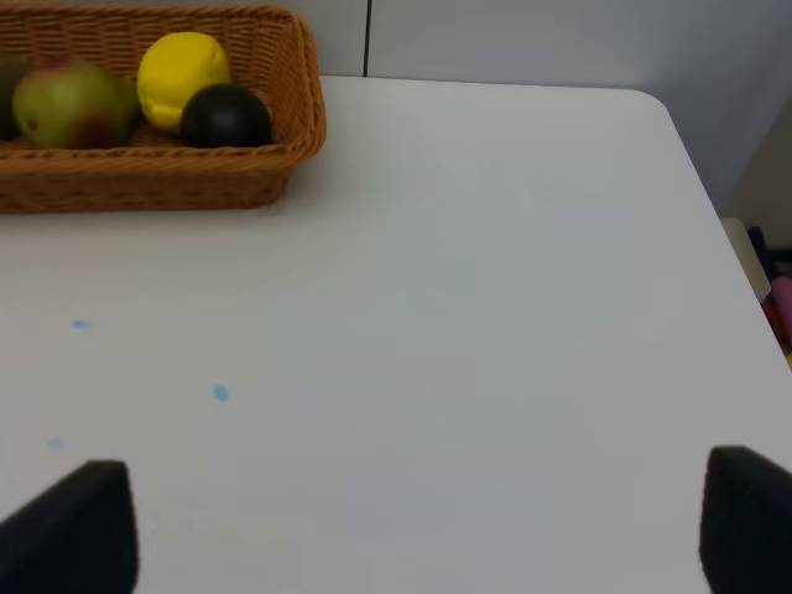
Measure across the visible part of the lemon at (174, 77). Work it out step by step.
Real size ≈ 7.6 cm
Edge pixels: (142, 109), (216, 39)
Size in the image = √((216 − 142)² + (109 − 39)²) = 102 px
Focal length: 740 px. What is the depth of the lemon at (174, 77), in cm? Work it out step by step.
Depth = focal length × real size ÷ size in the image = 740 × 7.6 ÷ 102 = 55.1 cm
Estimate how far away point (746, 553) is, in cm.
10.5
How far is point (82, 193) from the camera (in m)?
0.504
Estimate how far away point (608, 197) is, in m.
0.597
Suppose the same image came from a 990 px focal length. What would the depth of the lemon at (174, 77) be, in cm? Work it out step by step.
Depth = focal length × real size ÷ size in the image = 990 × 7.6 ÷ 102 = 73.8 cm
